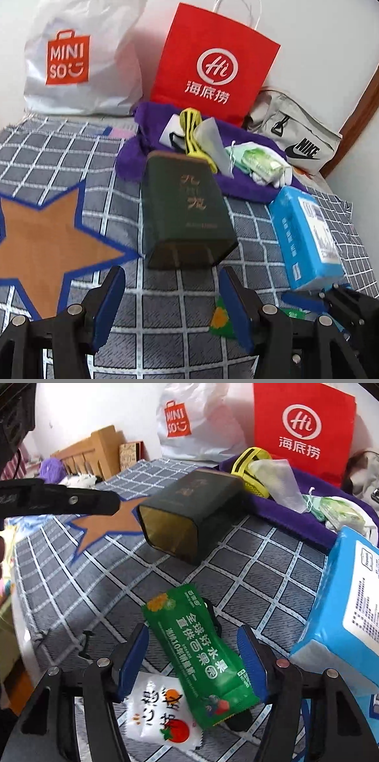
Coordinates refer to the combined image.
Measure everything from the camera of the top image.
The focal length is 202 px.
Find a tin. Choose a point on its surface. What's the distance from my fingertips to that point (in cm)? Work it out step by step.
Where the fingertips would meet: pixel (171, 271), depth ≈ 13.1 cm
Tin: pixel (185, 211), depth ≈ 17.8 cm
Ahead = object depth − fingertip depth = 17.8 − 13.1 = 4.7 cm
Right of the fingertips ≈ 1.2 cm
Down from the fingertips ≈ -4.1 cm
Straight-line distance = √(ahead² + right² + down²) = √(4.7² + 1.2² + (-4.1)²) = 6.4 cm
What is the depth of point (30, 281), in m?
0.151
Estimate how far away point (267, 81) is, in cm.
42.8
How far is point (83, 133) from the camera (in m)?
0.301
